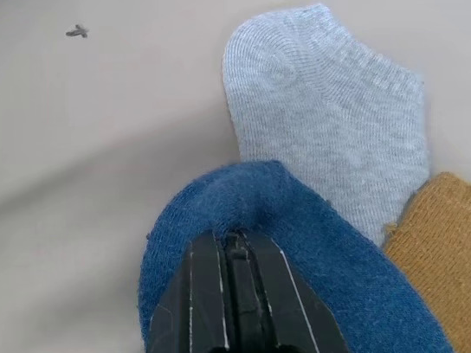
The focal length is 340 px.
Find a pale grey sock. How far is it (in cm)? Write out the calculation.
Pixel: (321, 105)
Edges: (228, 43), (423, 182)
Size in pixels = sqrt((423 - 228)**2 + (182 - 43)**2) = 239 px
True size ~ 9.8 cm
Distance = focal length * true size / size in pixels = 340 * 9.8 / 239 = 13.9 cm
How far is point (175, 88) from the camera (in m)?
0.141
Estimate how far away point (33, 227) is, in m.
0.118
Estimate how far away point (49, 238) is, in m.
0.117
